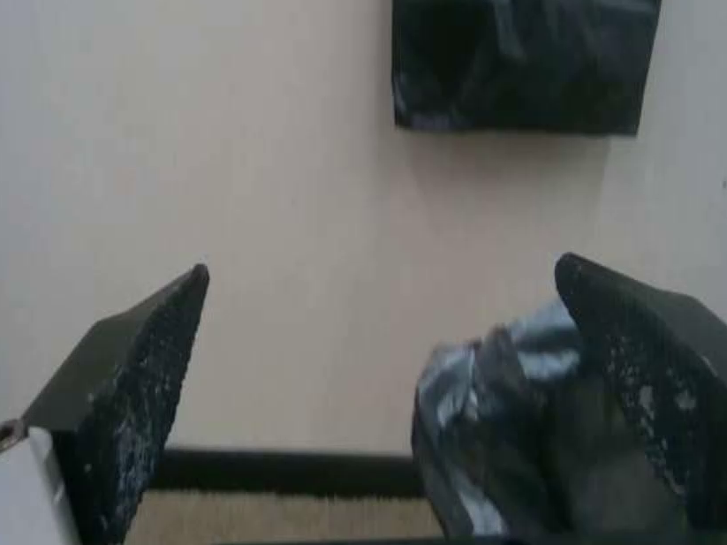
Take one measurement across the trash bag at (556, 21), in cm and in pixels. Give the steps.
Physical span ≈ 27.5 cm
Edge pixels: (393, 19), (656, 23)
Apparent span = √((656 - 393)² + (23 - 19)²) = 263 px
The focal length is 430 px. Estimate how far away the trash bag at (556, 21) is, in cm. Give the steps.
Depth = focal length × physical span / apparent span = 430 × 27.5 / 263 = 45.0 cm
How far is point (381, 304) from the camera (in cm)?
57.7
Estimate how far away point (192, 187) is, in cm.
49.8
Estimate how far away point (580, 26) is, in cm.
43.8
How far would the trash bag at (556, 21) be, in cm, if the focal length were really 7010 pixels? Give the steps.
Depth = focal length × physical span / apparent span = 7010 × 27.5 / 263 = 733.0 cm
